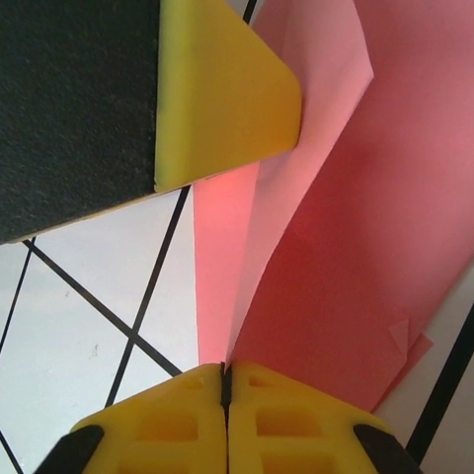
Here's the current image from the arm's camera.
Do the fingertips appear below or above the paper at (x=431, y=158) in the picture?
Below.
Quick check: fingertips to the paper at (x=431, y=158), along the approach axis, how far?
2.6 cm.
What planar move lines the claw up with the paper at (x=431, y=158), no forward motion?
5.0 cm right / 4.8 cm up.
